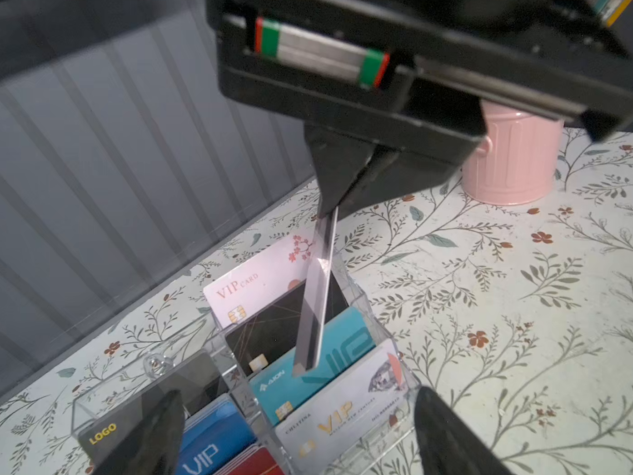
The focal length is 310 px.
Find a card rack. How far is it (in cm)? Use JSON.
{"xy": [117, 387], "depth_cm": 32.2}
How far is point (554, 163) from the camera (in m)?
0.320
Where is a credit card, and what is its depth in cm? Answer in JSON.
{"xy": [359, 399], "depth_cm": 20.9}
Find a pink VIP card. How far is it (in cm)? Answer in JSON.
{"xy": [244, 291], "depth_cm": 22.5}
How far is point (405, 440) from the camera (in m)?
0.212
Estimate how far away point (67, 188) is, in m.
0.371
